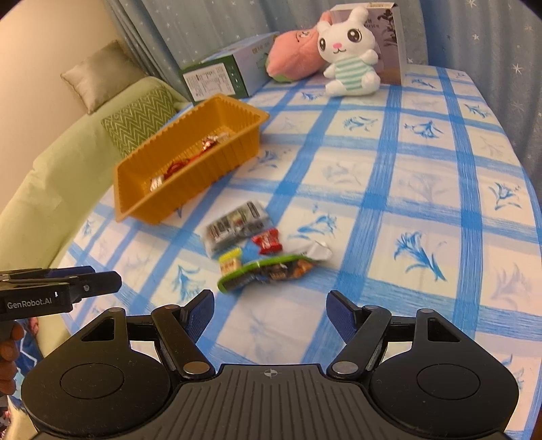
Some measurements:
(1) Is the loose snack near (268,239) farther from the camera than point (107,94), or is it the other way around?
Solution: Point (107,94) is further.
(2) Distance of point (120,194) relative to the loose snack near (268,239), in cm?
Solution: About 27.5 cm, straight-line.
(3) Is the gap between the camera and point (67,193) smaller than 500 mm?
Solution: no
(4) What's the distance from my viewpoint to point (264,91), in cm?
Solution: Somewhere near 57.5 cm.
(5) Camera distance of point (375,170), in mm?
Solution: 304 mm, roughly.
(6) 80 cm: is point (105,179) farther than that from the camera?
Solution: yes
